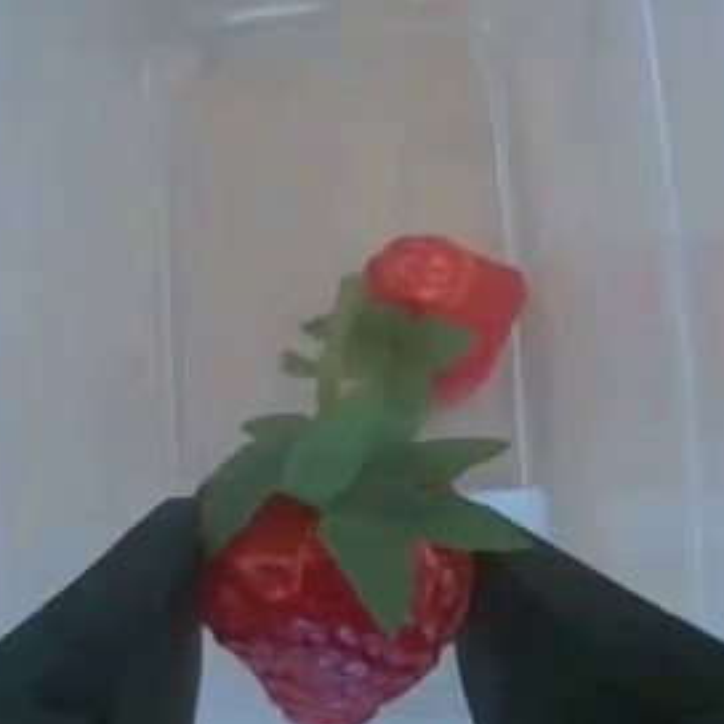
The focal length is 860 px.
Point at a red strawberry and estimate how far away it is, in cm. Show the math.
Pixel: (288, 618)
Edge pixels: (206, 586), (437, 658)
Size in the image = sqrt((437 - 206)^2 + (658 - 586)^2) = 242 px
Actual size ≈ 2.5 cm
Depth = focal length * actual size / size in the image = 860 * 2.5 / 242 = 8.9 cm
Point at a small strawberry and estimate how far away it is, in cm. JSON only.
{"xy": [312, 573], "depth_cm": 8.8}
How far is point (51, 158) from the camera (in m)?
0.208
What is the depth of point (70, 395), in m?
0.199
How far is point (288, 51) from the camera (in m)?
0.200
